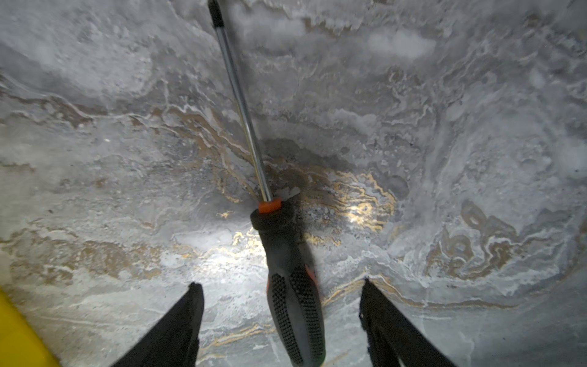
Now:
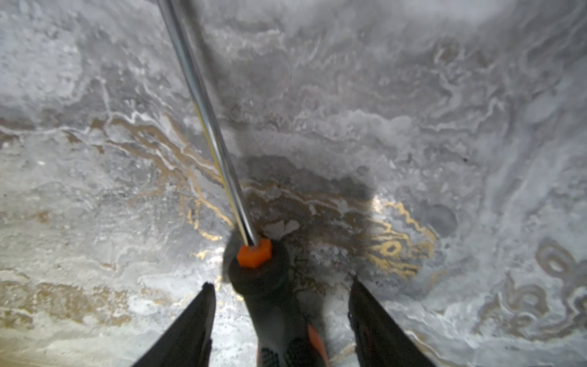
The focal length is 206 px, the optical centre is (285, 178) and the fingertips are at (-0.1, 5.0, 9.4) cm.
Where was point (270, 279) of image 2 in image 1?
[280, 219]
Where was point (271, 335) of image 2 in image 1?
[280, 263]
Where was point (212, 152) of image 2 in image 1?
[243, 133]
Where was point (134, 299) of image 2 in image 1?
[165, 254]
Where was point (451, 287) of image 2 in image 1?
[407, 238]
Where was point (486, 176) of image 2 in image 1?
[425, 156]
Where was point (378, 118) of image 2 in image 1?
[354, 115]
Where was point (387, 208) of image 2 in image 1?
[361, 178]
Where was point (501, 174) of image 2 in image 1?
[434, 154]
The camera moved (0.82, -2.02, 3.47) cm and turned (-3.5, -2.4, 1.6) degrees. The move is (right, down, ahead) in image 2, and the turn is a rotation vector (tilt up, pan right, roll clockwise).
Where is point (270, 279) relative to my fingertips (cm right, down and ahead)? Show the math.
Match in image 1: (280, 219)
Lens distortion: small
With the camera's turn undone = (280, 219) rotated by (3.5, 2.4, -1.6) degrees = (290, 206)
Parallax in y = 206 − 279 = -73 px
Pixels from centre = 206 − 178 = 28 px
Depth = (focal length × move down − pixels from centre × move ahead) / parallax = (206 × (-2.02) − 28 × 3.47) / (-73) = (-416.12 − 97.16) / (-73) = -513.28 / (-73) = 7.0 cm
Right of the camera ≈ -0.5 cm
Down from the camera ≈ 3.2 cm
Offset = (right, down, depth) − fingertips = (-0.5, 3.2, 7.0) − (-0.1, 5.0, 9.4) = (-0.4, -1.8, -2.4) cm
If I closed now, would that point be between the fingertips? no
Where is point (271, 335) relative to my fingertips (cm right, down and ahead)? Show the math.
Match in image 1: (280, 263)
Lens distortion: small
With the camera's turn undone = (280, 263) rotated by (3.5, 2.4, -1.6) degrees = (291, 249)
Parallax in y = 249 − 335 = -86 px
Pixels from centre = 249 − 178 = 71 px
Depth = (focal length × move down − pixels from centre × move ahead) / parallax = (206 × (-2.02) − 71 × 3.47) / (-86) = (-416.12 − 246.37) / (-86) = -662.49 / (-86) = 7.7 cm
Right of the camera ≈ -0.5 cm
Down from the camera ≈ 5.5 cm
Offset = (right, down, depth) − fingertips = (-0.5, 5.5, 7.7) − (-0.1, 5.0, 9.4) = (-0.4, 0.5, -1.7) cm
If I closed now, would that point be between the fingertips? yes
